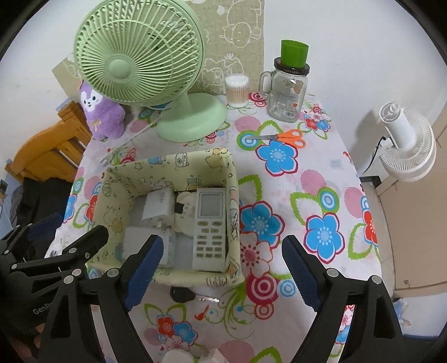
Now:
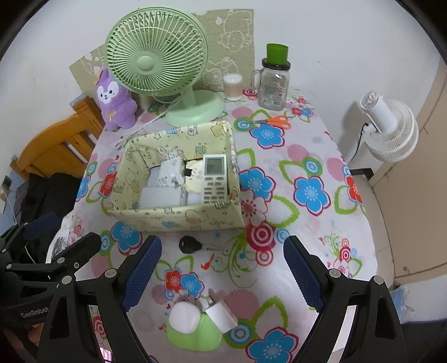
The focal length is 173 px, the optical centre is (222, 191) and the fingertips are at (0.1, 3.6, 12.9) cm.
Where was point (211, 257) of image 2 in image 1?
[205, 308]
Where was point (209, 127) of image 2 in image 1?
[203, 158]
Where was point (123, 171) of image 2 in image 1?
[101, 210]
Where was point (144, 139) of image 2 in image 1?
[123, 169]
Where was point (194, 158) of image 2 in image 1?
[187, 189]
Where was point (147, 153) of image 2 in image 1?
[130, 182]
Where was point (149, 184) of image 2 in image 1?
[133, 222]
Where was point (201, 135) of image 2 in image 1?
[194, 166]
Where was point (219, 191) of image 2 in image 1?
[216, 241]
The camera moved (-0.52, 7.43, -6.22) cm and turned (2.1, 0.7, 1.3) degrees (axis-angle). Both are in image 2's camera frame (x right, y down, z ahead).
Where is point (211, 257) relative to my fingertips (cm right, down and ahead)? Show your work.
Same point in image 1: (205, 308)
Lens distortion: too large to triangulate
Depth ~ 26.7 cm
Right of the camera ~ -1.8 cm
Down from the camera ~ 10.9 cm
Offset = (right, down, depth) - fingertips = (-1.8, 10.9, 26.7) - (0.1, 3.6, 12.9) = (-1.9, 7.3, 13.8) cm
Would the fingertips close on that exact spot? no
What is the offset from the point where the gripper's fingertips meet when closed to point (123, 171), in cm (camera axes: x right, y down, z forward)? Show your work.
Same point in image 1: (101, 210)
Lens distortion: too large to triangulate
Depth ~ 25.9 cm
Right of the camera ~ -16.8 cm
Down from the camera ~ -3.4 cm
Offset = (right, down, depth) - fingertips = (-16.8, -3.4, 25.9) - (0.1, 3.6, 12.9) = (-16.9, -7.0, 13.0) cm
Would the fingertips close on that exact spot? no
